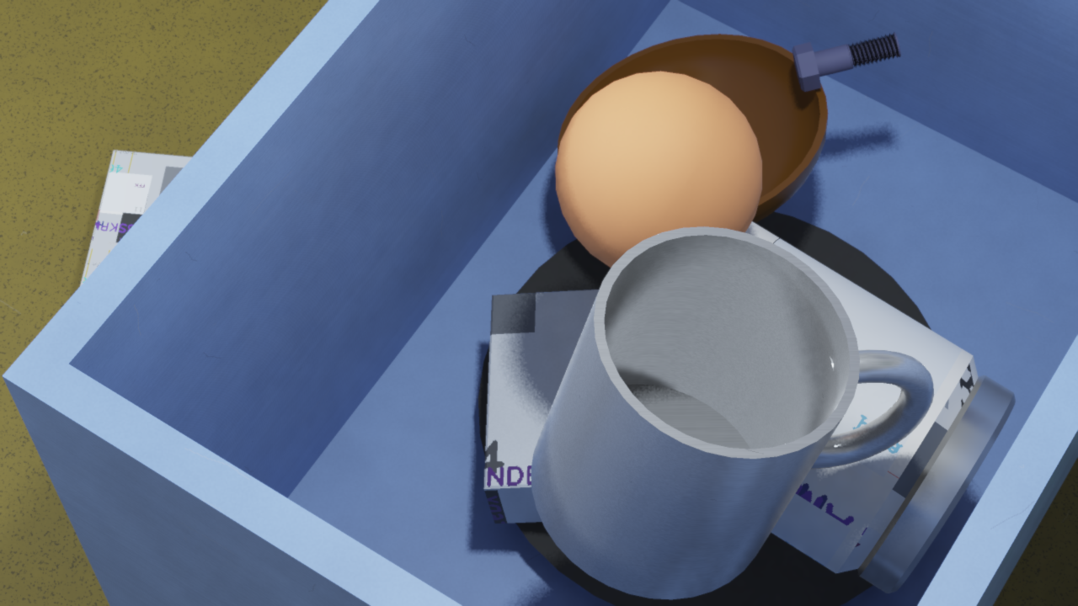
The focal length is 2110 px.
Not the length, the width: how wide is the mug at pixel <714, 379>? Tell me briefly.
roughly 0.081 m

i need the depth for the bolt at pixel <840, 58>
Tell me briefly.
About 0.796 m from the camera.

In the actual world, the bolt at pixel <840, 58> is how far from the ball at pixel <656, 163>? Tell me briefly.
The distance is about 0.175 m.

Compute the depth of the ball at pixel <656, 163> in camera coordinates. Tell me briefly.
Looks like 0.648 m.

